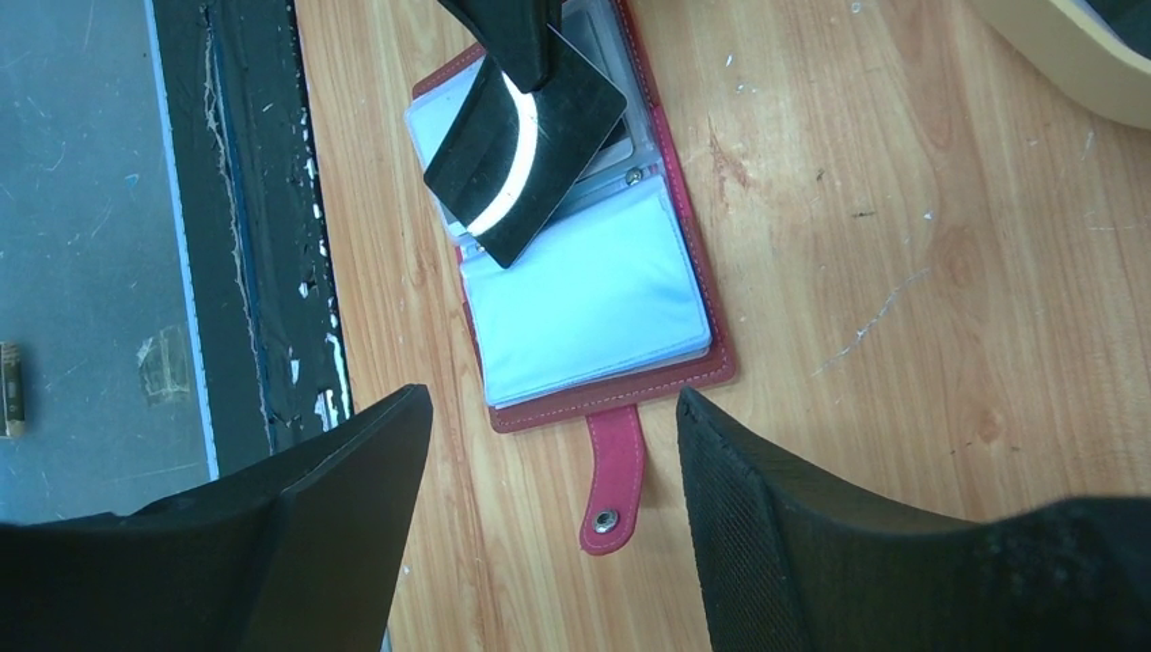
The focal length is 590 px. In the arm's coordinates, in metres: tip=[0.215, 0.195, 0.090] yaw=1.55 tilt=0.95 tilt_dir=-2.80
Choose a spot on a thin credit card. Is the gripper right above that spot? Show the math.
Thin credit card: pixel (525, 139)
Where the gripper would land: (635, 377)
Gap right in the picture ≈ -0.036 m
Gap up in the picture ≈ 0.085 m
Picture right, in the arm's axes = (cos(yaw), sin(yaw)) = (cos(1.55), sin(1.55)) = (0.021, 1.000)
Picture up, in the arm's axes = (-sin(yaw), cos(yaw)) = (-1.000, 0.021)
Move = gap right · picture right + gap up · picture up = -0.036 · (0.021, 1.000) + 0.085 · (-1.000, 0.021) = (-0.086, -0.034) m
Target = tip + move = (0.215, 0.195) + (-0.086, -0.034) = (0.129, 0.161) m
Distance to move = √((-0.086)² + (-0.034)²) = 0.092 m
Lined up (within 0.02 m)? 0.092 ≥ 0.02, so no
